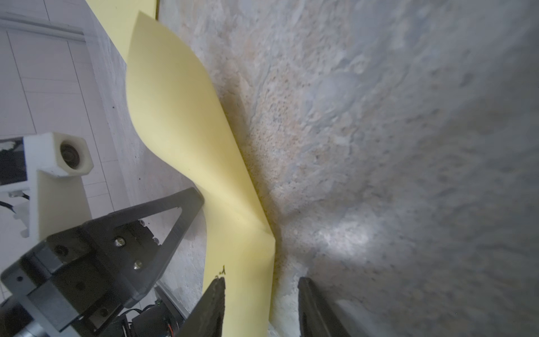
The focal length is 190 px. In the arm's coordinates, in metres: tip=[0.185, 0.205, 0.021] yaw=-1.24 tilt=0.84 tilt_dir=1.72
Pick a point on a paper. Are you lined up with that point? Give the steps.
Paper: pixel (116, 13)
Spot straight below the gripper: (283, 269)
Error right in the image ≈ -0.177 m
Error up in the image ≈ 0.152 m
Image right, in the arm's axes = (cos(yaw), sin(yaw)) = (cos(-1.24), sin(-1.24)) = (0.325, -0.946)
Image up, in the arm's axes = (-sin(yaw), cos(yaw)) = (0.946, 0.325)
Move = error right · image right + error up · image up = -0.177 · (0.325, -0.946) + 0.152 · (0.946, 0.325) = (0.086, 0.217) m
Goal = tip + move = (0.185, 0.205) + (0.086, 0.217) = (0.271, 0.422) m
Length of the move = √(0.086² + 0.217²) = 0.233 m
Lined up (within 0.02 m)? 0.233 ≥ 0.02, so no
